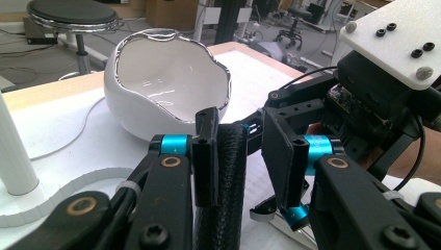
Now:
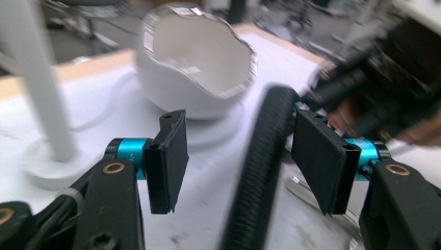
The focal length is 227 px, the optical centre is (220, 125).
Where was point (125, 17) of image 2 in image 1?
[117, 32]
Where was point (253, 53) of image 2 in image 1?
[228, 75]
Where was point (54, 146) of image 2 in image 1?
[7, 178]
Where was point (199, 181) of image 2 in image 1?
hidden
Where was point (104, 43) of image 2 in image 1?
[95, 57]
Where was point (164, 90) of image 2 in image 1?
[132, 115]
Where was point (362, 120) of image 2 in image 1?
hidden
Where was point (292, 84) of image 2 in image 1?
hidden
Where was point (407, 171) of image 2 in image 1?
on the gripper
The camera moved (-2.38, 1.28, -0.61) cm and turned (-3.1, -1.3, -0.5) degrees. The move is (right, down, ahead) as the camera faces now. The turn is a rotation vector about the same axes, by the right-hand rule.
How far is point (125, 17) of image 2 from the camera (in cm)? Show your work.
In image 1: (117, 32)
Lens distortion: small
Without the rotation = (117, 32) rotated by (3.1, 1.3, 0.5) degrees = (122, 17)
Shift in x = 122 − 125 = -3 px, too small to triangulate
Depth by eye ≈ 215.0 cm
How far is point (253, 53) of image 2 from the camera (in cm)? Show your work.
In image 1: (228, 75)
Lens distortion: small
Without the rotation = (228, 75) rotated by (3.1, 1.3, 0.5) degrees = (234, 62)
Shift in x = 234 − 253 = -19 px
Pixels from centre = 234 − 220 = 14 px
Depth = (focal length × move right − pixels from centre × move ahead) / shift = (227 × (-2.38) − 14 × (-0.61)) / (-19) = (-540.26 − (-8.54)) / (-19) = -531.72 / (-19) = 28.0 cm
